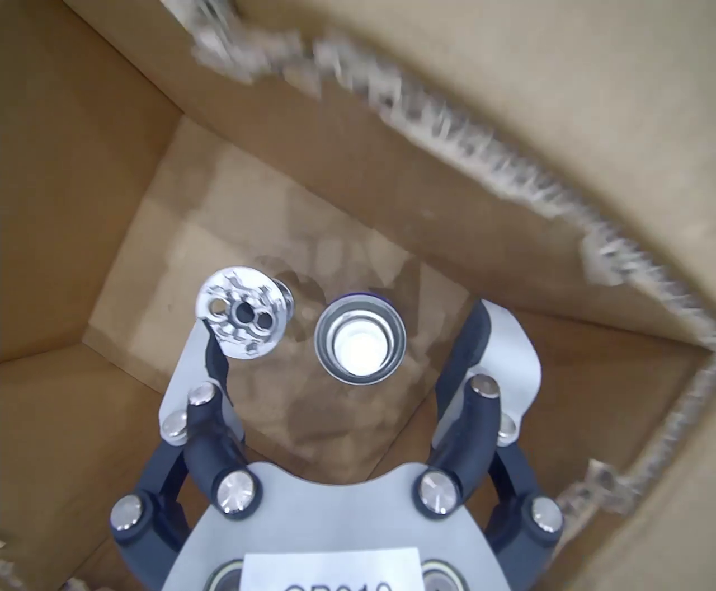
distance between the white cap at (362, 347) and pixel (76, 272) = 23.3cm.
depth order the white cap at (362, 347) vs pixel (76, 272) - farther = Pixel (76, 272).
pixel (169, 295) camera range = 23.1cm.
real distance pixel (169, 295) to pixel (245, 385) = 10.2cm.
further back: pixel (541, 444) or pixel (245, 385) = Pixel (245, 385).
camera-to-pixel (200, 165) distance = 21.8cm.
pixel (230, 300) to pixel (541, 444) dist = 18.4cm.
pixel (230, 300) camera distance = 17.4cm.
